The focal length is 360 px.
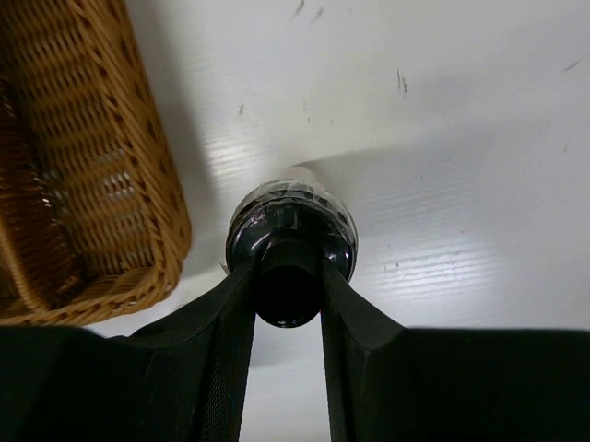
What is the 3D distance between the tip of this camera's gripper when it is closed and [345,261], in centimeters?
2.5

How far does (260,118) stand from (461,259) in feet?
0.624

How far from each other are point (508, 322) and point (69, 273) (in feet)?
1.147

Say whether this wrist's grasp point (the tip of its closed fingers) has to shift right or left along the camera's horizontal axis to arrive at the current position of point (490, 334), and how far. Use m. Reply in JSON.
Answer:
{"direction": "right", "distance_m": 0.024}

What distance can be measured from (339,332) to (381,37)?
0.235 m

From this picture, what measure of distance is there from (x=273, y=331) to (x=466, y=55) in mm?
258

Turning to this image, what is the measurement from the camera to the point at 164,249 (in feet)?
0.740

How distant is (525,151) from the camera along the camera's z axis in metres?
0.266

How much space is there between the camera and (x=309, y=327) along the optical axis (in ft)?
0.991

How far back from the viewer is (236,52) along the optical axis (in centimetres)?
25.6

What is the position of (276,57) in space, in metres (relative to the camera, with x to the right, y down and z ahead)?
(-0.019, -0.114, 0.256)

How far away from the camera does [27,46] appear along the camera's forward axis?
251 mm

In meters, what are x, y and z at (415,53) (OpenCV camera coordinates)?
(0.079, -0.116, 0.254)

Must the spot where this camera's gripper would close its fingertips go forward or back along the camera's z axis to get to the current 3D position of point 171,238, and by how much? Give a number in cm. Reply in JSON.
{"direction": "forward", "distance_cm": 7.6}

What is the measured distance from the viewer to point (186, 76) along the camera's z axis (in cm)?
26.0

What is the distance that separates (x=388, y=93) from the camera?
10.23 inches

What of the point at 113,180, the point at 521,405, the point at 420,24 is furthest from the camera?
the point at 113,180

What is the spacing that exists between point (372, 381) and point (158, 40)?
0.916 feet

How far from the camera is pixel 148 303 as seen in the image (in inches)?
9.16

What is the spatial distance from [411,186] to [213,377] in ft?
0.764

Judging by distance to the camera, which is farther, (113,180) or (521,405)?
(113,180)

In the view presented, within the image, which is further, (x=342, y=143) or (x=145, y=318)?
(x=145, y=318)

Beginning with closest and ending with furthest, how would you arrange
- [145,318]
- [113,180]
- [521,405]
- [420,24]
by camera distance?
[521,405] → [420,24] → [113,180] → [145,318]

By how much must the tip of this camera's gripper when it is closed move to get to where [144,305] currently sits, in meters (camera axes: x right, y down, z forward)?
(-0.097, 0.037, 0.084)

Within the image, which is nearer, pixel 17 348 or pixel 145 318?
pixel 17 348

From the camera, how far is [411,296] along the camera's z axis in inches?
11.57

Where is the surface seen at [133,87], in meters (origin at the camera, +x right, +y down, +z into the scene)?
(-0.107, -0.083, 0.226)
